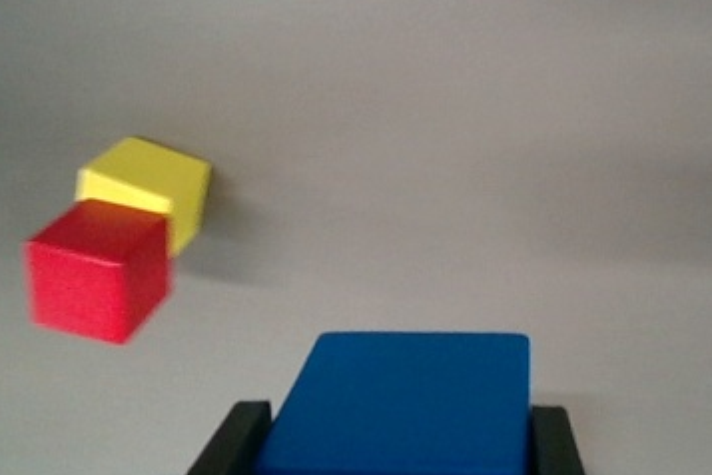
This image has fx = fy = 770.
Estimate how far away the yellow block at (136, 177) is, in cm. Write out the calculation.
Actual size ≈ 6.2 cm
Opposite edges: (100, 156), (200, 214)
Size in pixels = sqrt((200 - 100)^2 + (214 - 156)^2) = 116 px
Distance from the camera = focal length * actual size / size in pixels = 770 * 6.2 / 116 = 41.2 cm
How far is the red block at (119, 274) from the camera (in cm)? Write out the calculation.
Actual size ≈ 7.1 cm
Opposite edges: (25, 253), (171, 286)
Size in pixels = sqrt((171 - 25)^2 + (286 - 253)^2) = 150 px
Distance from the camera = focal length * actual size / size in pixels = 770 * 7.1 / 150 = 36.4 cm
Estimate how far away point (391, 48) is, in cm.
39.5
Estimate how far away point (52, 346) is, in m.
0.51
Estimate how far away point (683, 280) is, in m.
0.43
